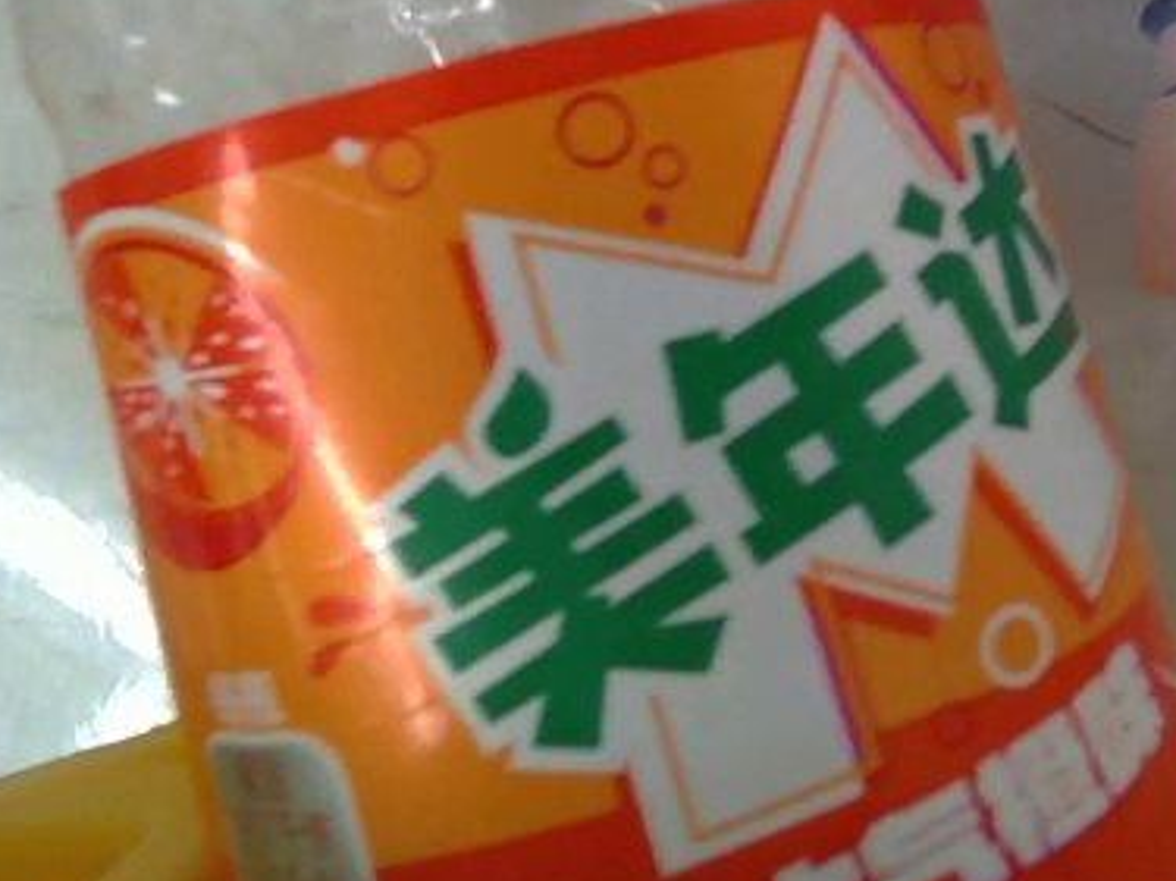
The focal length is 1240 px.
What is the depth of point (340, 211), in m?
0.046
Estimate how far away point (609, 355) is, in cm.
4.6
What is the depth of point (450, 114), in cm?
4.5
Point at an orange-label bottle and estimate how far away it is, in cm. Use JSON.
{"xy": [669, 638], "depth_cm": 4.6}
